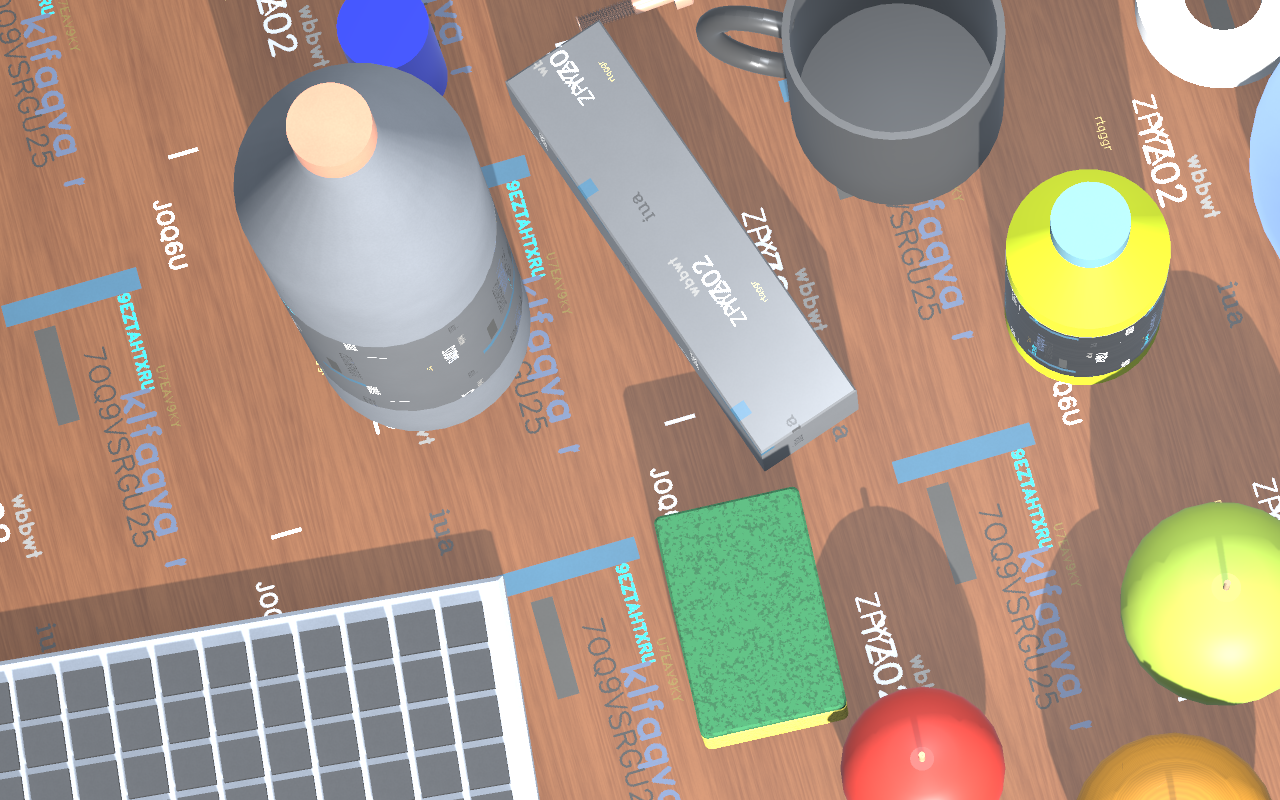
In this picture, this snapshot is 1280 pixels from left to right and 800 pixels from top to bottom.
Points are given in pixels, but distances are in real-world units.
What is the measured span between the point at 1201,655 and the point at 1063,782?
3.61 inches

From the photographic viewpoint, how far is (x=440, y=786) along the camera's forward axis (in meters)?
2.068

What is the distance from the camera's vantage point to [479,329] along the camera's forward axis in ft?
6.584

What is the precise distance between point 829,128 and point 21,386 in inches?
13.75

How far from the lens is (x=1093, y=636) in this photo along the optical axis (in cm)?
208.1

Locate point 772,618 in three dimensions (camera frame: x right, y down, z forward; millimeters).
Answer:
(51, 85, 2055)

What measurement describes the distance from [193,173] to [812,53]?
25.5cm

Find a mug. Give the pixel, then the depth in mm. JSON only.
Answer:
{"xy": [880, 86], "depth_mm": 2129}

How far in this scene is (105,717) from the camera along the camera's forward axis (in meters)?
2.082

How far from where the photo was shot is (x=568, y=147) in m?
2.097

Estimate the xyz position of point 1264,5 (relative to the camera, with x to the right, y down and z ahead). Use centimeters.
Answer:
(24.9, -15.7, 211.0)

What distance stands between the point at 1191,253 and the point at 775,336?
17.4cm

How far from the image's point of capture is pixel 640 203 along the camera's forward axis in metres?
2.091

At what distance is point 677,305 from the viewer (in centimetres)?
208.1

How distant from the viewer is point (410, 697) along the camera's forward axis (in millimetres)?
2076

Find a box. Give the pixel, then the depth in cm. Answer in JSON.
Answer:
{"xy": [682, 245], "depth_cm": 208.6}
